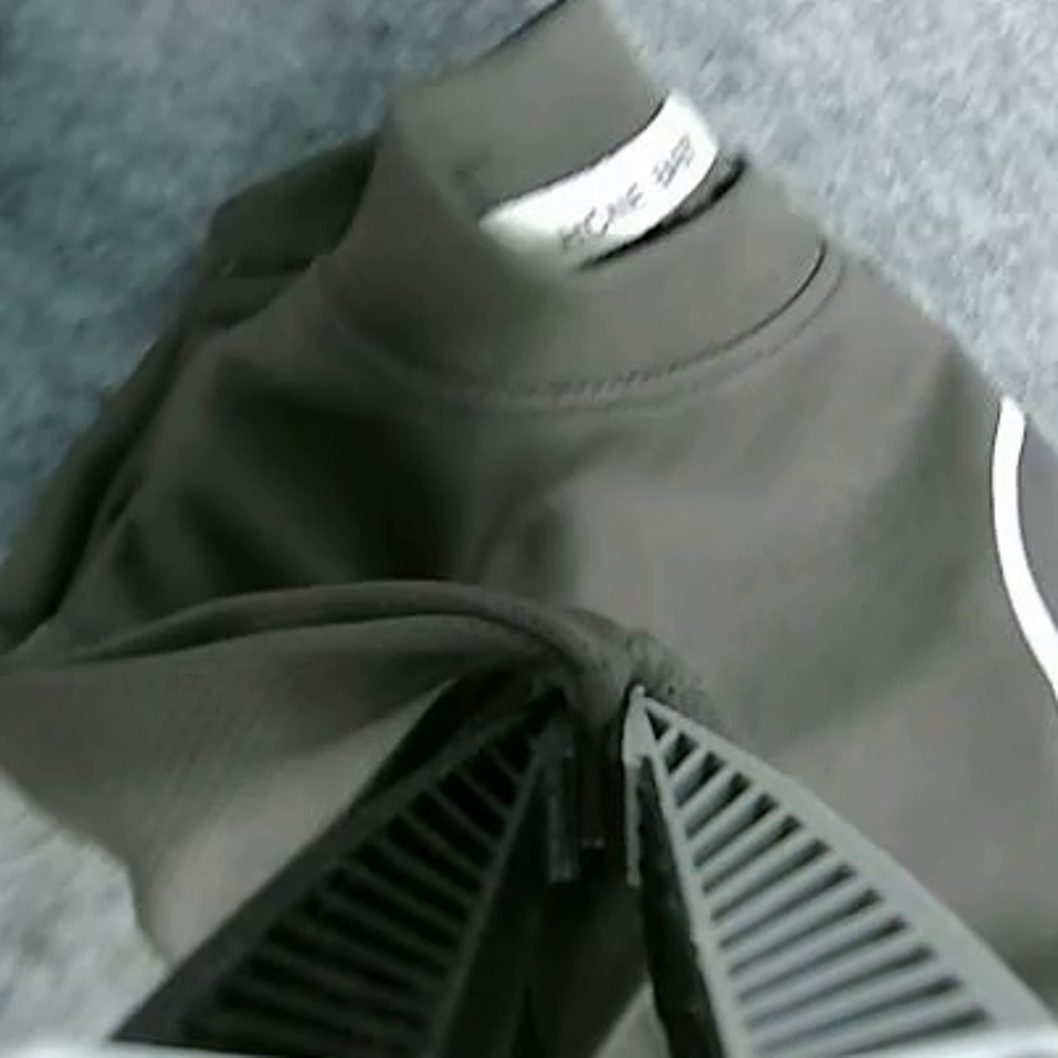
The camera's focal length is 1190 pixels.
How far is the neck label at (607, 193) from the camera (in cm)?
15.0
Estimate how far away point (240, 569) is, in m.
0.147
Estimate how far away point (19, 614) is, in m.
0.146
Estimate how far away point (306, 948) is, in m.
0.090
